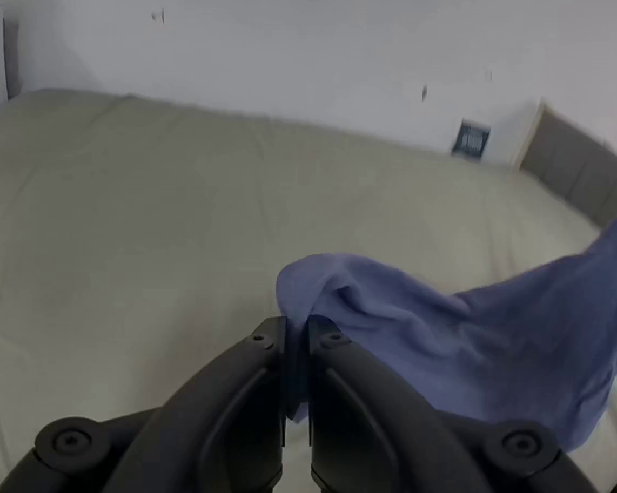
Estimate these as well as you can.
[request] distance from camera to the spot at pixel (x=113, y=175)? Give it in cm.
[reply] Somewhere near 55.7 cm.
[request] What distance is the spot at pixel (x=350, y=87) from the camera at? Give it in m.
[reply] Looks like 0.917 m.
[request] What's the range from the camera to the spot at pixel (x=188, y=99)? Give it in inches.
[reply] 35.2 in from the camera.
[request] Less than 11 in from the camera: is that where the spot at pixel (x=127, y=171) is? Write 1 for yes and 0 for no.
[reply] 0
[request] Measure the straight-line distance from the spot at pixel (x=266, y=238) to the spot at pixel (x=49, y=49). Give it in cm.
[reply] ~110.7 cm
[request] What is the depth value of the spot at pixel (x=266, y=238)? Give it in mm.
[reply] Looks like 562 mm.
